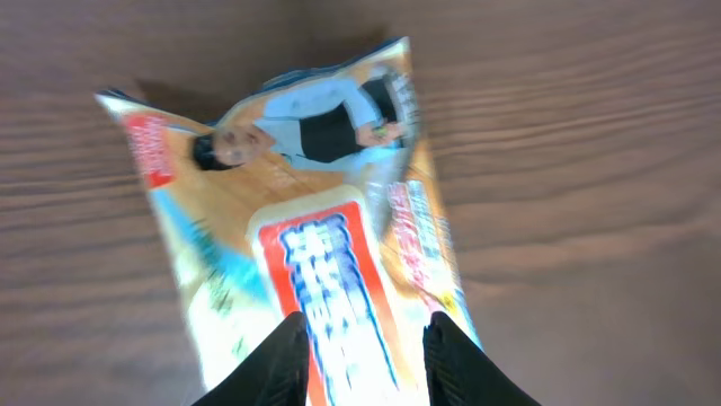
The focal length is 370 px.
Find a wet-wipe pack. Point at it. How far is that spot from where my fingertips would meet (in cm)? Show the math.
Where the fingertips would meet: at (359, 333), depth ~ 9.5 cm
Wet-wipe pack: at (294, 197), depth ~ 13.9 cm
Ahead = object depth - fingertip depth = 13.9 - 9.5 = 4.4 cm
Right of the fingertips ~ -2.5 cm
Down from the fingertips ~ -3.6 cm
Distance = sqrt(ahead**2 + right**2 + down**2) = sqrt(4.4**2 + (-2.5)**2 + (-3.6)**2) = 6.2 cm
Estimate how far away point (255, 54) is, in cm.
17.4
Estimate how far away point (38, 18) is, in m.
0.155
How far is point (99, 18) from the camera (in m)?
0.160
